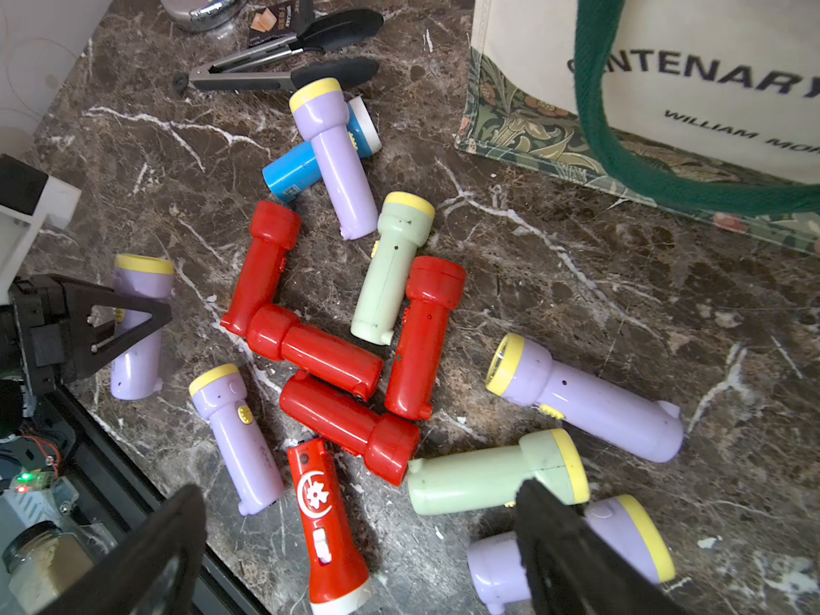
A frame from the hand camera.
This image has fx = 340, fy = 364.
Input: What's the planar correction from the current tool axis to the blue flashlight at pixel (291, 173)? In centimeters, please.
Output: left 7, then up 4
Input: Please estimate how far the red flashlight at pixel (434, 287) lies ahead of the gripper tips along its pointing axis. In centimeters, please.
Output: 19
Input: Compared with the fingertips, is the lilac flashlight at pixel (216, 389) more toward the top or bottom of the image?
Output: Top.
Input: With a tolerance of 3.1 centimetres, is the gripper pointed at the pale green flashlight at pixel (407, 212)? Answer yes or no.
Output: No.
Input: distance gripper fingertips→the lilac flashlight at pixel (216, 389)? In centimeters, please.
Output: 25
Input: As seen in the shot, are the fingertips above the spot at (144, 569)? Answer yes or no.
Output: Yes.
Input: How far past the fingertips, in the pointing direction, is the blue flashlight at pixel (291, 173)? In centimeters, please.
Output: 29
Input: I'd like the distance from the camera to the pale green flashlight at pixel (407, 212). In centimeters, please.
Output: 28
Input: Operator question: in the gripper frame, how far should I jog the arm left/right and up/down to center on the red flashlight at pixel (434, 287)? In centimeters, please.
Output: right 6, then down 2
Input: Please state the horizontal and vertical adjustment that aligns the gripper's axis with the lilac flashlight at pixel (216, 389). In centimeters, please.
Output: left 13, then down 11
